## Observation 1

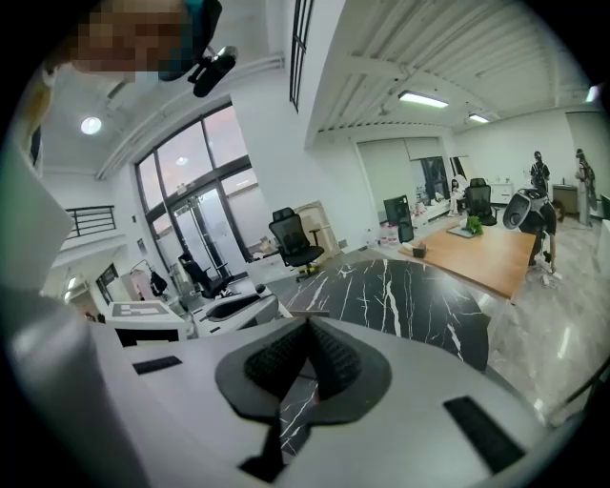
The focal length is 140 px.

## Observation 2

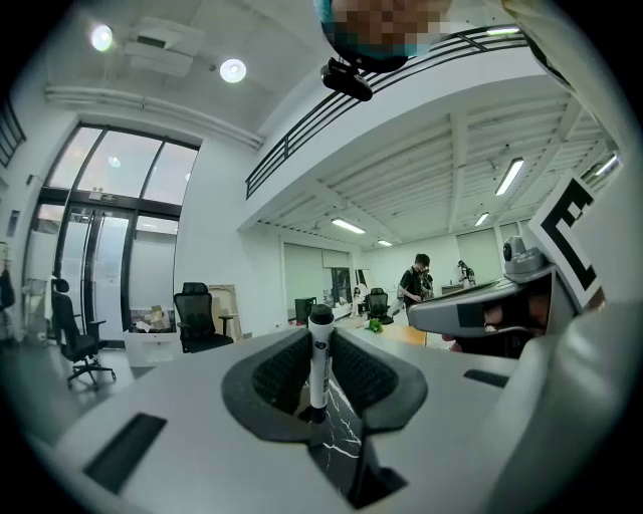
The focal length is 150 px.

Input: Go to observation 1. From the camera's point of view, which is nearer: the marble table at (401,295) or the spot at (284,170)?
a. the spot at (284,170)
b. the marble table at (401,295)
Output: b. the marble table at (401,295)
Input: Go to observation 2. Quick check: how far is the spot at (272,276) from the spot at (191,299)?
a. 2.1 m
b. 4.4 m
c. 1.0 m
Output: a. 2.1 m
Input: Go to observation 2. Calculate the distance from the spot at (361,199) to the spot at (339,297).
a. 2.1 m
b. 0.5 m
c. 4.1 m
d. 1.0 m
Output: c. 4.1 m
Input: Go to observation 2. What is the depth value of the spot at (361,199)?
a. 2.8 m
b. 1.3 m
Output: a. 2.8 m
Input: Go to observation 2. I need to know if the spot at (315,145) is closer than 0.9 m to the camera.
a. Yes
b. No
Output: b. No
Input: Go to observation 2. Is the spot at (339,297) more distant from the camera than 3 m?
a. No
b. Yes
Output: b. Yes
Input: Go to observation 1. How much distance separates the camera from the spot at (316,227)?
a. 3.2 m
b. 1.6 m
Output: a. 3.2 m
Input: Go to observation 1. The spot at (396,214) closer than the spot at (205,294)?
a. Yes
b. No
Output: b. No
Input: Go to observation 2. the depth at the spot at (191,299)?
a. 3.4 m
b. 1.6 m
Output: b. 1.6 m
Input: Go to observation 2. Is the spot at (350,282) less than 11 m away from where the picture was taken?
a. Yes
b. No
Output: a. Yes
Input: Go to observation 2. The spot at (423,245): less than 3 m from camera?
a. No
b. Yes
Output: a. No
